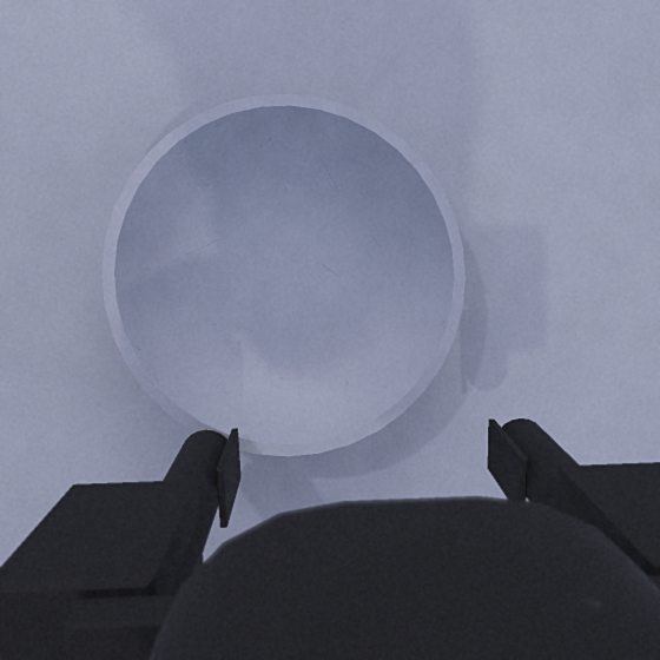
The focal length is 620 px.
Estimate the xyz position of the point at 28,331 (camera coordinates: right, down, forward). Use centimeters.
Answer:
(-8.3, 0.0, 17.0)

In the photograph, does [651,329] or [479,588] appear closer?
[479,588]

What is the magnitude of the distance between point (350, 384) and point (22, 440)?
0.299 ft

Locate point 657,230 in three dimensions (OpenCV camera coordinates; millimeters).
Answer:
(101, -31, 191)

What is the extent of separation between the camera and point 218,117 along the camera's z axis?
15.5 cm

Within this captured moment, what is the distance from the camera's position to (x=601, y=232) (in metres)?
0.19

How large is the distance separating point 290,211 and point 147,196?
39 mm

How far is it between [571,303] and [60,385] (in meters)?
0.15

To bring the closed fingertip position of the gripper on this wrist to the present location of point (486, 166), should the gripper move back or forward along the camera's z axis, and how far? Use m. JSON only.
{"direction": "forward", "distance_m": 0.030}

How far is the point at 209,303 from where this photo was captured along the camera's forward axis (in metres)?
0.17

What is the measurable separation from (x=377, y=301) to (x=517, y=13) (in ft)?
0.32

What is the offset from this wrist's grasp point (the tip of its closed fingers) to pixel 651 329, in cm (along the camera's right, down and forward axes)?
(9.0, -3.0, 3.5)

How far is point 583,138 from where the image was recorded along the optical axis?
18.8 cm

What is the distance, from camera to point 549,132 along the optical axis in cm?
18.7

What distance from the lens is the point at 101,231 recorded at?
0.17 meters

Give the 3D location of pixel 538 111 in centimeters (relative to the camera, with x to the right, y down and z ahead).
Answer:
(6.3, -6.6, 18.7)

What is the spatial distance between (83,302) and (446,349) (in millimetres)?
100

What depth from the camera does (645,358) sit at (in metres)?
0.19

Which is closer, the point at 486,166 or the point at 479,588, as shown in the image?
the point at 479,588

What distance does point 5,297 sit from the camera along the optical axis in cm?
16.9

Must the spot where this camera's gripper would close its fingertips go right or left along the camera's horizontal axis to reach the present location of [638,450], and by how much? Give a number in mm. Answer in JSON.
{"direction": "right", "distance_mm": 86}

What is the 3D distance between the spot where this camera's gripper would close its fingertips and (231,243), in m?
0.07

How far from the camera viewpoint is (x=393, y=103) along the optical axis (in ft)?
0.60

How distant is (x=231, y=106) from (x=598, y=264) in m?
0.12
